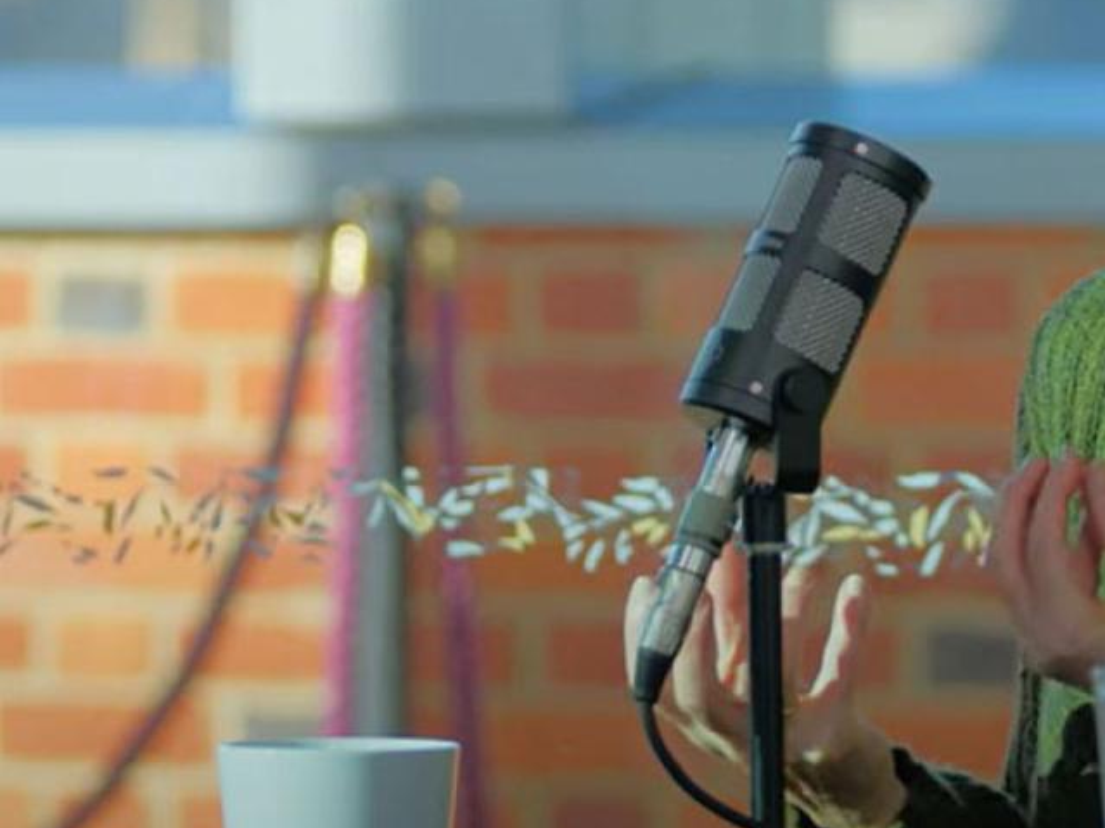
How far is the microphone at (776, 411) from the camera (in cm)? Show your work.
Opposite edges: (860, 133), (644, 704)
True size across the line of sight ≈ 25.3 cm
Size in the image = √((860 − 644)² + (704 − 133)²) = 610 px
Focal length ≈ 10620 px
Depth = focal length × true size / size in the image = 10620 × 25.3 / 610 = 440.5 cm
